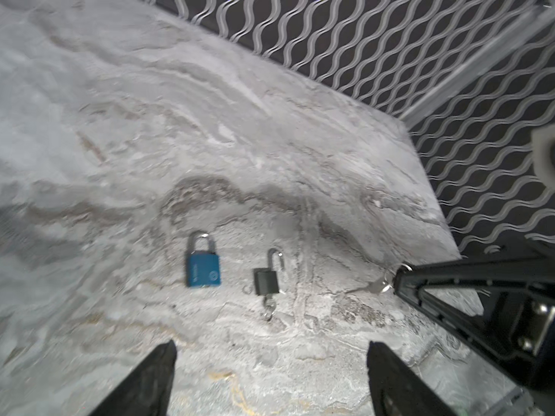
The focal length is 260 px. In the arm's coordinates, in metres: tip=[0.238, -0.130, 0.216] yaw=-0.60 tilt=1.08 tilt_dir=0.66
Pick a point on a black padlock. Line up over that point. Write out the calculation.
Black padlock: at (265, 281)
Spot straight below the gripper: (164, 370)
Offset right in the picture ≈ 0.105 m
Offset up in the picture ≈ 0.093 m
Picture right, in the arm's axes = (cos(yaw), sin(yaw)) = (cos(-0.60), sin(-0.60)) = (0.825, -0.565)
Picture up, in the arm's axes = (-sin(yaw), cos(yaw)) = (0.565, 0.825)
Move = offset right · picture right + offset up · picture up = 0.105 · (0.825, -0.565) + 0.093 · (0.565, 0.825) = (0.139, 0.017) m
Target = tip + move = (0.238, -0.130) + (0.139, 0.017) = (0.377, -0.113) m
Length of the move = √(0.139² + 0.017²) = 0.140 m
Lined up before the move (within 0.02 m)? 0.140 ≥ 0.02, so no
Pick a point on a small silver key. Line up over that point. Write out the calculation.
Small silver key: at (373, 287)
Spot straight below the gripper: (164, 370)
Offset right in the picture ≈ 0.327 m
Offset up in the picture ≈ 0.118 m
Picture right, in the arm's axes = (cos(yaw), sin(yaw)) = (cos(-0.60), sin(-0.60)) = (0.825, -0.565)
Picture up, in the arm's axes = (-sin(yaw), cos(yaw)) = (0.565, 0.825)
Move = offset right · picture right + offset up · picture up = 0.327 · (0.825, -0.565) + 0.118 · (0.565, 0.825) = (0.336, -0.087) m
Target = tip + move = (0.238, -0.130) + (0.336, -0.087) = (0.574, -0.217) m
Length of the move = √(0.336² + (-0.087)²) = 0.347 m
Lined up before the move (within 0.02 m)? 0.347 ≥ 0.02, so no
